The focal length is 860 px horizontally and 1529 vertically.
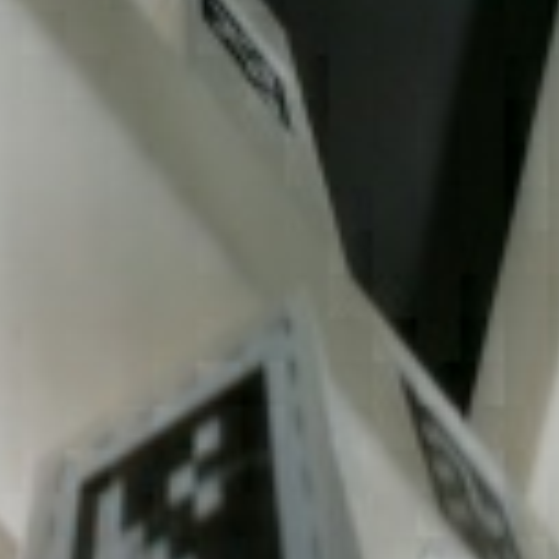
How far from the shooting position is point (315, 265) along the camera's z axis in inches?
4.17

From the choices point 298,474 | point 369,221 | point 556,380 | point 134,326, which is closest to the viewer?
point 298,474

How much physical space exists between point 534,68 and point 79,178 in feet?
0.441

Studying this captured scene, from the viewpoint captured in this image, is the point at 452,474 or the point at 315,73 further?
the point at 315,73

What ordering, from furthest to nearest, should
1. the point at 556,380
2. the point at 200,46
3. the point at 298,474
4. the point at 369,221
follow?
the point at 369,221
the point at 556,380
the point at 200,46
the point at 298,474

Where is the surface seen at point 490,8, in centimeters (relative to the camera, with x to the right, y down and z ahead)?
(4.4, -3.3, 19.0)

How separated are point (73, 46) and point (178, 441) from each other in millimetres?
25

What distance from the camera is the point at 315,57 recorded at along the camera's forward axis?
0.188 metres

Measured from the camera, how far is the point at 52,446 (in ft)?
0.296

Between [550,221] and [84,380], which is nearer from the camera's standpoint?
[84,380]

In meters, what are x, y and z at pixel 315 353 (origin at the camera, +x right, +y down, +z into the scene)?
(0.003, 0.003, 0.072)

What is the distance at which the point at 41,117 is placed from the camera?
83 mm

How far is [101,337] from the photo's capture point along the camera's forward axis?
8.8 cm

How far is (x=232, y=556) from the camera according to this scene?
0.066 meters

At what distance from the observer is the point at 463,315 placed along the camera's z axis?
207 mm

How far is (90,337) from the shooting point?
0.088m

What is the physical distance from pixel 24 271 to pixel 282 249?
3.0 cm

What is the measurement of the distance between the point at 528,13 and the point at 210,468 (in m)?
0.138

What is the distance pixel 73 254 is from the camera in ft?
0.282

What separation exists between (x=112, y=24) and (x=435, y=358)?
0.423 feet

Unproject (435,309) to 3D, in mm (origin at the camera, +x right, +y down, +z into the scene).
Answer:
(35, 4, 206)

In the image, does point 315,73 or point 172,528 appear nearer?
point 172,528

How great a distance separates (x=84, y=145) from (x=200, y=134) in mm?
19
